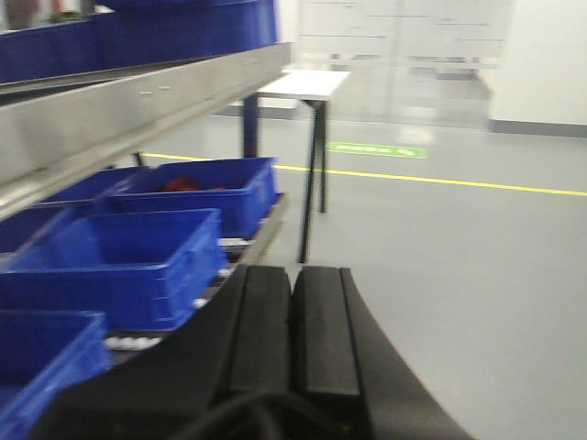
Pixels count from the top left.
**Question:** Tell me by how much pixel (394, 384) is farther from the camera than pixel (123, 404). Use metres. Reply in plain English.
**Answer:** Pixel (394, 384) sits 0.03 m further back.

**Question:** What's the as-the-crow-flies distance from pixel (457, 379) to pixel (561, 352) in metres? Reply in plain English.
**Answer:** Close to 0.41 m.

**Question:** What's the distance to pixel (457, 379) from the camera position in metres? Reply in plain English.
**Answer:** It's 1.44 m away.

